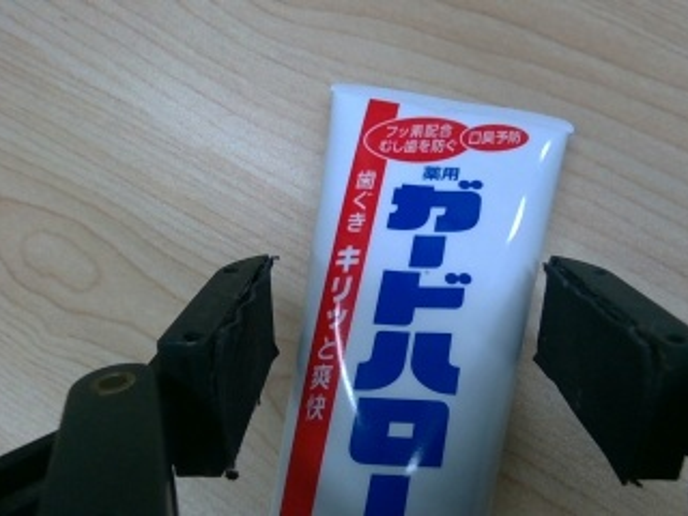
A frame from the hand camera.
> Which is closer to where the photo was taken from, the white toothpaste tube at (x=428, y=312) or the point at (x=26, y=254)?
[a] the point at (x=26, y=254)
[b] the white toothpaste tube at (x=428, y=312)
b
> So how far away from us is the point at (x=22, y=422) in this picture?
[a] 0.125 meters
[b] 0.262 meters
a
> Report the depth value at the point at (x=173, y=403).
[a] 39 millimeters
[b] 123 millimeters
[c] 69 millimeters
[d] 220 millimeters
c
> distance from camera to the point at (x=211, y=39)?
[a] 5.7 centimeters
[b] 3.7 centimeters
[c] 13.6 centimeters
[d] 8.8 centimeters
c
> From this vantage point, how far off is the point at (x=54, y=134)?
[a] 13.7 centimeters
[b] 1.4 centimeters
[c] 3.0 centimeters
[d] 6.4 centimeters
a
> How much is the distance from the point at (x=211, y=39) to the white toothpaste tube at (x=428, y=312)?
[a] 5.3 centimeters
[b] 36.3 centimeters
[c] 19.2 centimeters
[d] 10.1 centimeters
d
